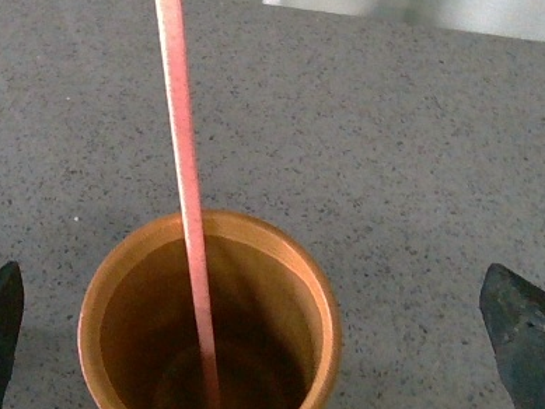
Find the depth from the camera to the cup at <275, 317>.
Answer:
Looks like 9.0 inches.
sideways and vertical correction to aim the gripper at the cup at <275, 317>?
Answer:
Move 1.0 inches to the right and 4.1 inches down.
